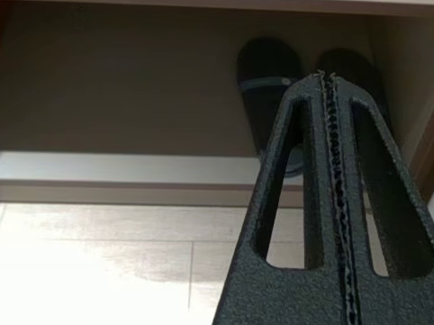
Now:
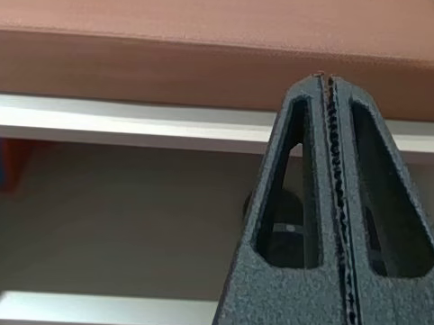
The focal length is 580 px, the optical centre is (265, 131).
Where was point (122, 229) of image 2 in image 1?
[113, 86]
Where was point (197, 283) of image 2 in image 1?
[193, 138]
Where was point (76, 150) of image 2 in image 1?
[58, 4]
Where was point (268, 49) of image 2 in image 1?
out of view
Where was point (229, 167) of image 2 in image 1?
[220, 18]
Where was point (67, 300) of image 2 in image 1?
[64, 158]
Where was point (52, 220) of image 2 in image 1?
[40, 78]
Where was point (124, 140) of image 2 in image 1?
out of view
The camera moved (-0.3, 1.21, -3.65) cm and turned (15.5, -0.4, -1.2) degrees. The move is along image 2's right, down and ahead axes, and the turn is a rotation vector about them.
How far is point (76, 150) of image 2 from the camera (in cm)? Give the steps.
In image 1: (58, 4)
Lens distortion: small
Without the rotation = (58, 4) rotated by (-15.5, 0.4, 1.2) degrees = (68, 159)
Parallax in y = 159 − 150 = 9 px, too small to triangulate
Estimated depth ≈ 108.9 cm
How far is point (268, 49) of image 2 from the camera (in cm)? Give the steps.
In image 1: out of view, so can't triangulate
Estimated depth ≈ 63.0 cm
